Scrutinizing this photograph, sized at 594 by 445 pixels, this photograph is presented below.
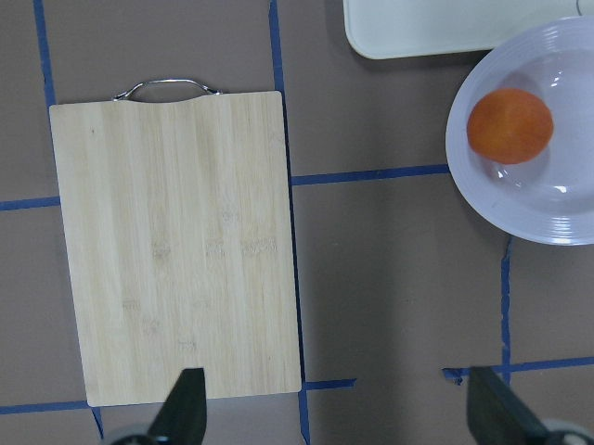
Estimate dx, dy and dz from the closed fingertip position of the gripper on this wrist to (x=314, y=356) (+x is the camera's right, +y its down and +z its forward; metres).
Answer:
(0.004, 0.093, 0.330)

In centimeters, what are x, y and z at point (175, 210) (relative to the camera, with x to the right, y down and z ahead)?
(-13.0, -1.4, 45.1)

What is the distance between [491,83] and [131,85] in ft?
1.211

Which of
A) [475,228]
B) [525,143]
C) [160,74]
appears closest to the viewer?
[525,143]

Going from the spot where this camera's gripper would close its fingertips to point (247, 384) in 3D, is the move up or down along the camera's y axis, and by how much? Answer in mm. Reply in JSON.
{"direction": "down", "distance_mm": 122}

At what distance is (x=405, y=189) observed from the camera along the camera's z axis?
470 millimetres

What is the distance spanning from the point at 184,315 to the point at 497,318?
13.88 inches

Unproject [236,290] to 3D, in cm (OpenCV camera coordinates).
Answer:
(-6.8, 7.2, 46.5)

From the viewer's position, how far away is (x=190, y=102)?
440mm

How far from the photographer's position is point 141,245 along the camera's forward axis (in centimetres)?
45.5

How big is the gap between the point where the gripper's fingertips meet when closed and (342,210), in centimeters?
32.1

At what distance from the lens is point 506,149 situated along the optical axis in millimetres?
423

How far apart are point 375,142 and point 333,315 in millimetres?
198

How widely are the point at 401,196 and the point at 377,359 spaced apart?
189mm

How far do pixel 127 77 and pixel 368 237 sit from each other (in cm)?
30.5

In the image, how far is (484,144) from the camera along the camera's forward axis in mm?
427

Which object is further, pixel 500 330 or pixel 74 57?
pixel 500 330

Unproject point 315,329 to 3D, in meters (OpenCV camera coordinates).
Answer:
(0.018, 0.119, 0.487)

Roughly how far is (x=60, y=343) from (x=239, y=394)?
20.8 centimetres

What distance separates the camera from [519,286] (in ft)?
1.598

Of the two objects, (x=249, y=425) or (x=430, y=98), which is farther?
(x=249, y=425)

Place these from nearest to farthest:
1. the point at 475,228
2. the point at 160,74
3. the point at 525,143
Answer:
1. the point at 525,143
2. the point at 160,74
3. the point at 475,228

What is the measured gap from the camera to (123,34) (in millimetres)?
441

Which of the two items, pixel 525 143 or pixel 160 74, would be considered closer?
pixel 525 143

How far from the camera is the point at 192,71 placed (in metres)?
0.447

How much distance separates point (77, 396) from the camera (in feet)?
1.600

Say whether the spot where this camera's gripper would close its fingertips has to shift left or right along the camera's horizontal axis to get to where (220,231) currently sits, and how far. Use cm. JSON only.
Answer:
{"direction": "left", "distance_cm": 9.6}
